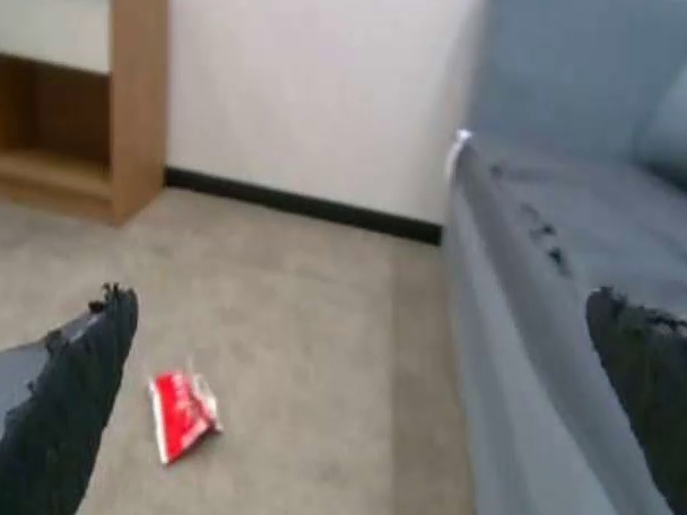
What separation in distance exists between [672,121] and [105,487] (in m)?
1.178

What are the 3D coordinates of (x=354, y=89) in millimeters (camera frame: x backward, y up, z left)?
(-1552, 345, -28)

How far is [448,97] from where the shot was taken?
153.8cm

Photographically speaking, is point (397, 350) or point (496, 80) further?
point (496, 80)

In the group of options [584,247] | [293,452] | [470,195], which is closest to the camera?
[584,247]

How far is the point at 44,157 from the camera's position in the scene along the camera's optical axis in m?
1.463

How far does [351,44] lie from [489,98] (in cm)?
38.9

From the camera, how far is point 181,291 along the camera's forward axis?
45.25 inches

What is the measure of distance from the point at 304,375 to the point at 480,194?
38.4cm

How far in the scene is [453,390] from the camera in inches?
40.85

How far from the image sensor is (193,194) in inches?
63.98

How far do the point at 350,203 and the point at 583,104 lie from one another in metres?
0.636

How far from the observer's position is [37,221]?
129.3cm

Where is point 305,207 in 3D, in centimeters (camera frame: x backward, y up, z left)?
(-164.3, 10.9, 11.4)

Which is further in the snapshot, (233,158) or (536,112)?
(233,158)

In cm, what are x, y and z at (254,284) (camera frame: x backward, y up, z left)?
(-124.0, -4.6, 20.1)

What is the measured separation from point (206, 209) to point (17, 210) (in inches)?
18.65

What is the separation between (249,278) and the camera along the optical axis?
1256 millimetres

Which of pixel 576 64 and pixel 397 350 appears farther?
pixel 576 64

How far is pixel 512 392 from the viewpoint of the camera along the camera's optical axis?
58.4cm

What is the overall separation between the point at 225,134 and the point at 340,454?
0.982 metres

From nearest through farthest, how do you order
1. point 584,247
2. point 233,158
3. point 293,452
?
1. point 584,247
2. point 293,452
3. point 233,158

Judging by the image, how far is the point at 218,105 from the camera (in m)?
1.590
